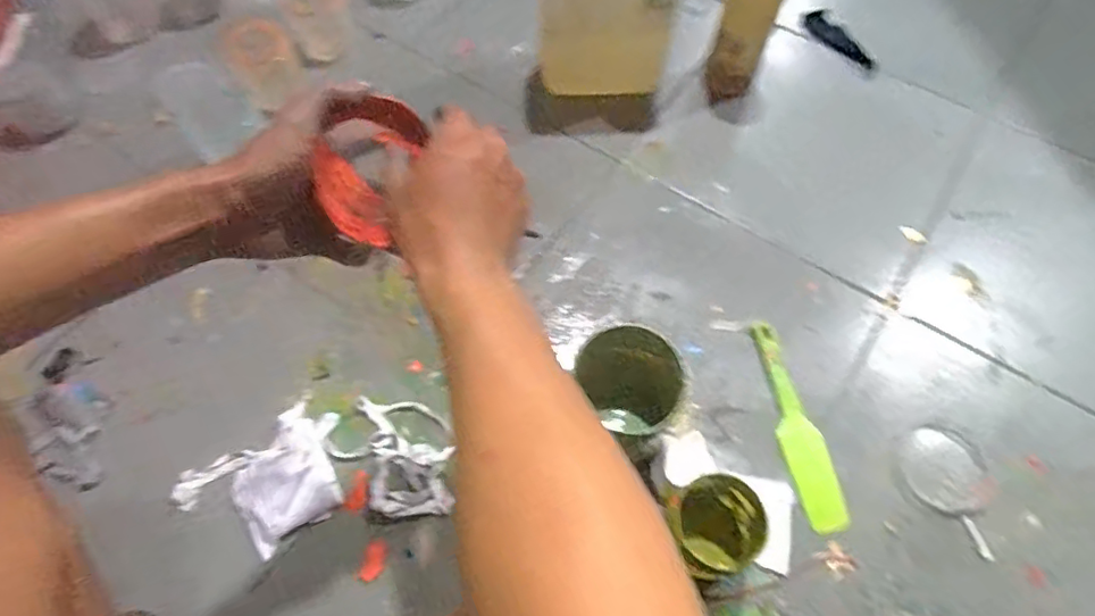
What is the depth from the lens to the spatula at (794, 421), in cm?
74.0
